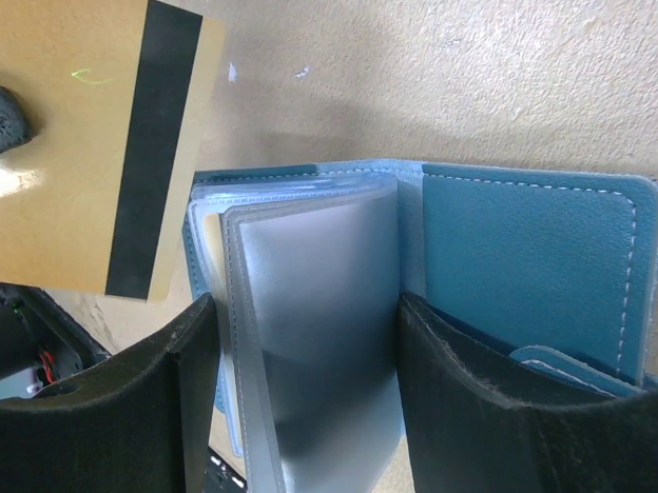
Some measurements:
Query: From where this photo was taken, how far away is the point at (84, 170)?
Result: About 11.7 cm.
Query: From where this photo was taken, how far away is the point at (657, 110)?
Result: About 10.7 cm.
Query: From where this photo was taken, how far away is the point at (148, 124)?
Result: About 11.5 cm.
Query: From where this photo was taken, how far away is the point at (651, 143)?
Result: About 10.9 cm.
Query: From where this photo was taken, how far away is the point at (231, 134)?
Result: About 19.3 cm.
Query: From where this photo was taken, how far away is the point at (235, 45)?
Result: About 17.8 cm.
